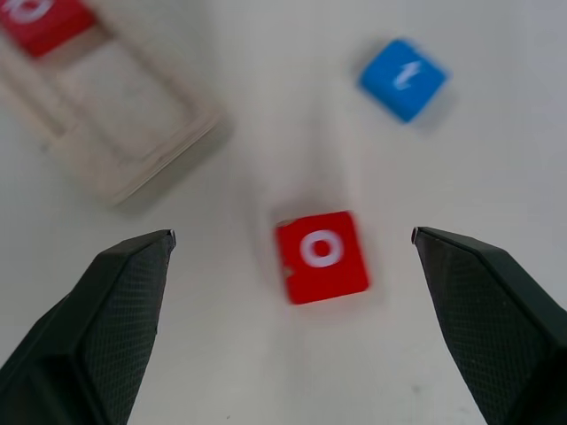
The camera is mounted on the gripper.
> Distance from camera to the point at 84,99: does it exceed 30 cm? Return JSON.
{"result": false}
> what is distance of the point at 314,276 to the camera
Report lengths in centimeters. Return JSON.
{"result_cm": 13.7}
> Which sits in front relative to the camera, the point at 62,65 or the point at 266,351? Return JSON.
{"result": "point at 266,351"}
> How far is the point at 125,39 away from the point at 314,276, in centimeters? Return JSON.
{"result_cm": 14.3}
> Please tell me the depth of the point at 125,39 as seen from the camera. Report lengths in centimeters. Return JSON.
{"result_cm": 16.6}
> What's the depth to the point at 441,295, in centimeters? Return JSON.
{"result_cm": 8.9}
